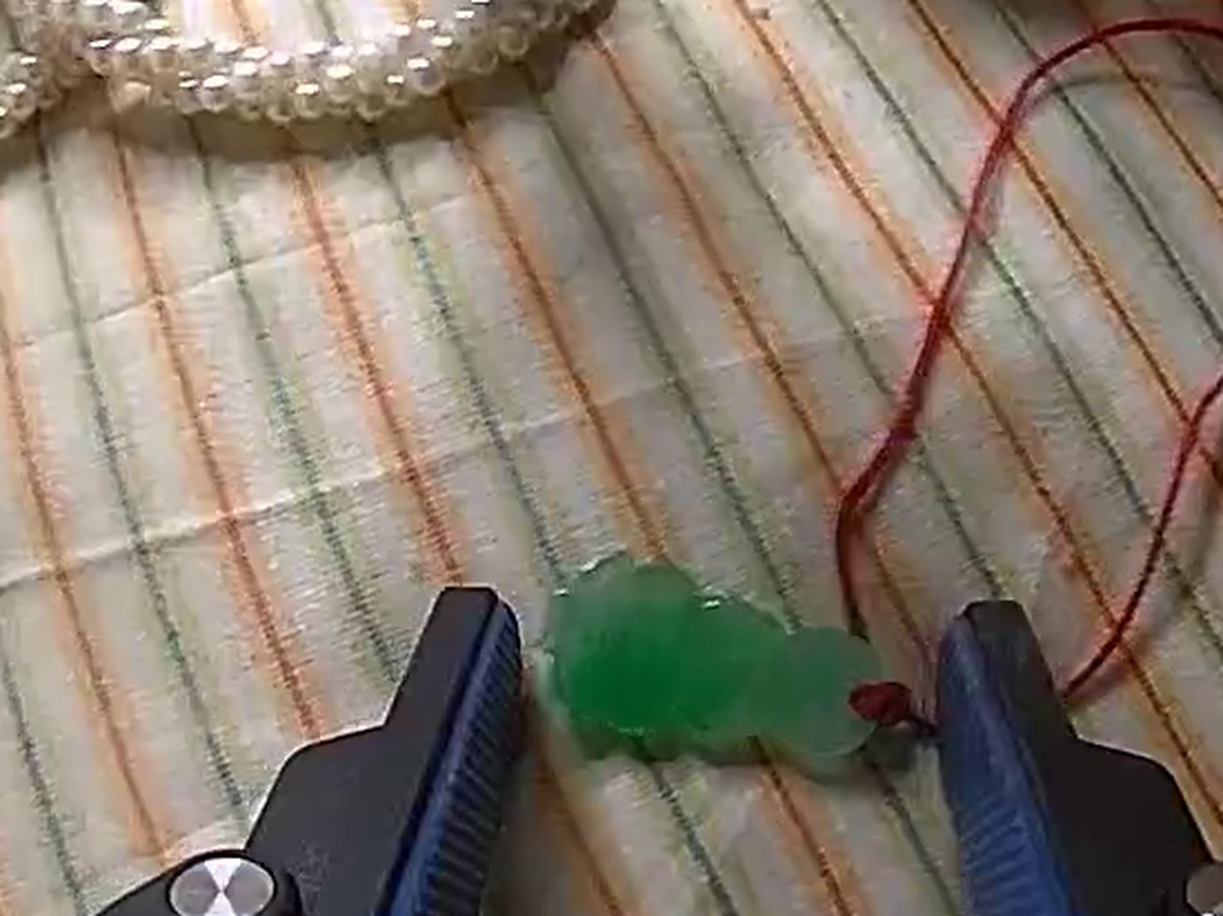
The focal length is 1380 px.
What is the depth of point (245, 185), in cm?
14.2
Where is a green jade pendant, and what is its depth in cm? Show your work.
Pixel: (708, 676)
Endpoints: (548, 648), (885, 677)
Span in pixels = √((885 − 548)² + (677 − 648)²) = 338 px
Real span ≈ 3.1 cm
Distance = focal length × real span ÷ span in pixels = 1380 × 3.1 ÷ 338 = 12.7 cm
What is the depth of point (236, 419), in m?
0.131
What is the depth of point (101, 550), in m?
0.124
